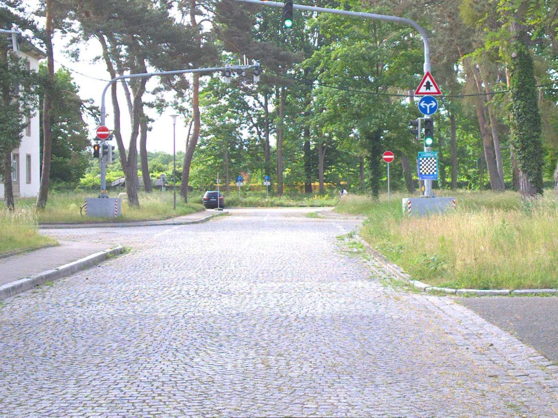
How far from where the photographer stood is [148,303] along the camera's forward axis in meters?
15.5

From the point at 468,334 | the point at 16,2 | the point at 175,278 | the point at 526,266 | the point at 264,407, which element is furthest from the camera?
the point at 16,2

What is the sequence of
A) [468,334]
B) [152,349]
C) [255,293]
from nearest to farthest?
[152,349] < [468,334] < [255,293]

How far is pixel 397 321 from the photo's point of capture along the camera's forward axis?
13433mm

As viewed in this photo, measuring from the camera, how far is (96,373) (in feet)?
32.1

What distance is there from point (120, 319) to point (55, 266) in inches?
341

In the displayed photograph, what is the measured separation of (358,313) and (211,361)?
13.8 ft

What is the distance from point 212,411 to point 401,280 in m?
12.7

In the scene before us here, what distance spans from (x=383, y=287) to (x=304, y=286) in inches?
48.4

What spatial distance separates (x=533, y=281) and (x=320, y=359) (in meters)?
7.59

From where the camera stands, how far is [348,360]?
1043cm

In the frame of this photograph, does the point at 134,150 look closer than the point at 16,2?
No

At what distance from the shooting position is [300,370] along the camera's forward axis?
980 cm

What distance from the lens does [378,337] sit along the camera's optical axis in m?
12.2

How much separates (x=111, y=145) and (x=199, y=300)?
137 feet

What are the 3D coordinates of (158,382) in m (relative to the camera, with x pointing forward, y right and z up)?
(9.21, -0.93, -1.32)

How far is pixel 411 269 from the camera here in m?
21.7

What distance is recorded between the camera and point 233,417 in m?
7.78

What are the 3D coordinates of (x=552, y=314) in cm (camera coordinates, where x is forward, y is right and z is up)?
(1423, 327, -124)

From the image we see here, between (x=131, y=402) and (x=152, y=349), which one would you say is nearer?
(x=131, y=402)

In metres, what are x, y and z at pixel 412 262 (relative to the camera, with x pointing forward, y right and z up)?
(22.14, 2.48, -0.98)

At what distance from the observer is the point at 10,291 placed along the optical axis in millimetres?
17097

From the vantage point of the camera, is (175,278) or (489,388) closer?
(489,388)
